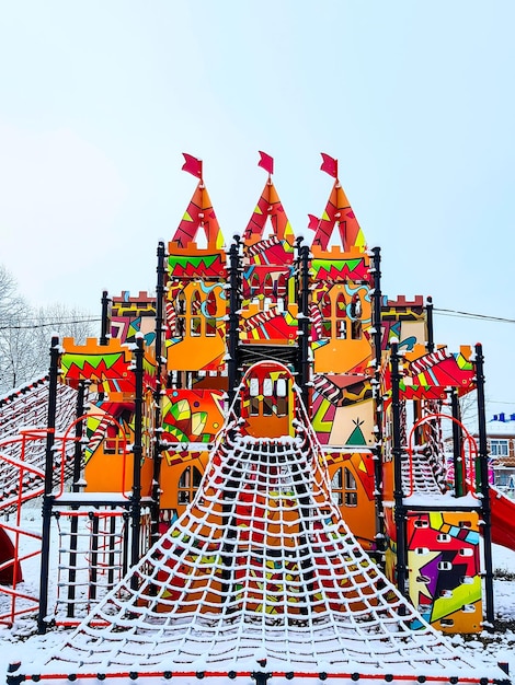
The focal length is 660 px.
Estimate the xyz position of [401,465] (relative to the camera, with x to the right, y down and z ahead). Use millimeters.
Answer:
(1878, 1606, 8625)

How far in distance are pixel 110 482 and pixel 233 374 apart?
83.0 inches

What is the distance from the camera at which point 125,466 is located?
8211mm

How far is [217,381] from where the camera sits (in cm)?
1088

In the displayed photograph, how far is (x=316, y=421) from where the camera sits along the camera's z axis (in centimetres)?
959

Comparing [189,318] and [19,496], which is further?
[189,318]

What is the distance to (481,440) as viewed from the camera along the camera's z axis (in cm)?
796

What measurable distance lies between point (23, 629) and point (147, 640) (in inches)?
144

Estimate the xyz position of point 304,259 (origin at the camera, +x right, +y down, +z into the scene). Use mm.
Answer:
(647, -1150, 9203)

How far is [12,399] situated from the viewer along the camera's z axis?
1062 centimetres

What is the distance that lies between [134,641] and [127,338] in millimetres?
7228

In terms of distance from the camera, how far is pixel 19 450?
10.4m

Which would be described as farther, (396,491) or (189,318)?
(189,318)

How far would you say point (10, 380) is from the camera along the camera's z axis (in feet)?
69.6

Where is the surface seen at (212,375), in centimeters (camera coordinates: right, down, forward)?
(-75, 55, 1088)

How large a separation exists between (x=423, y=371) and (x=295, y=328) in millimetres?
1894

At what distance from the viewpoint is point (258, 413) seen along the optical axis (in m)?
9.81

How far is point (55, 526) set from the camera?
1702cm

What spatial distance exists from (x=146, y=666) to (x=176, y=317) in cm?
617

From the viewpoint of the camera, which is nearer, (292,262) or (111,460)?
(111,460)

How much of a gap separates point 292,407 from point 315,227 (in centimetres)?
612
